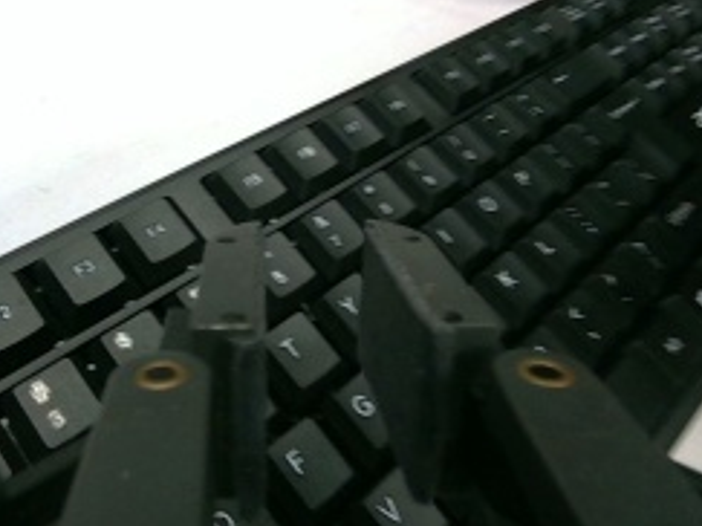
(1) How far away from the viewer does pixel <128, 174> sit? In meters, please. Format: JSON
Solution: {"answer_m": 0.166}
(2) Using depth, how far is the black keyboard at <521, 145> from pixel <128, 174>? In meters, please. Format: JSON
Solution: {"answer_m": 0.118}
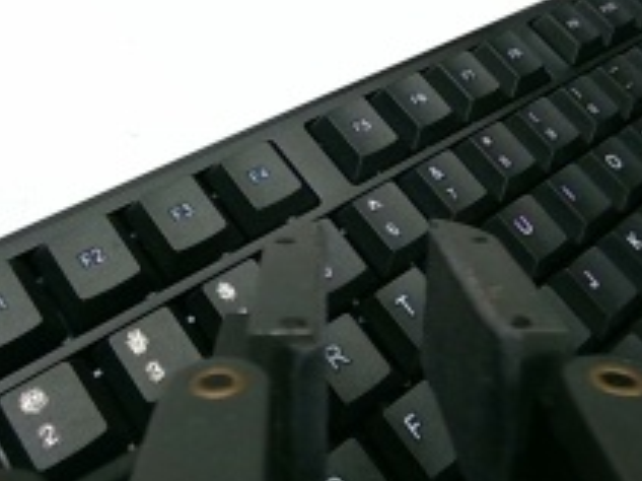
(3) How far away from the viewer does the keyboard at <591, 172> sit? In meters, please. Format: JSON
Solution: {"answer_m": 0.160}
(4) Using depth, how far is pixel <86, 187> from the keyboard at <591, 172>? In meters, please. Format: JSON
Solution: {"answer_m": 0.120}
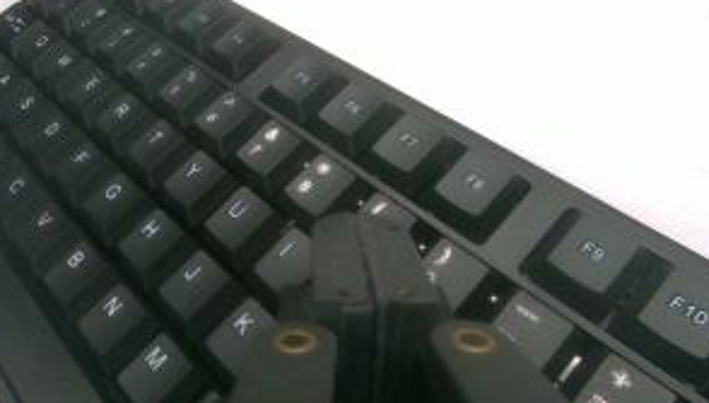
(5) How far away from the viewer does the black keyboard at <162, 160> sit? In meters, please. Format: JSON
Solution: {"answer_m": 0.142}
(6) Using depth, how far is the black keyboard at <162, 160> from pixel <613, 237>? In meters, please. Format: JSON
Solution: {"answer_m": 0.111}
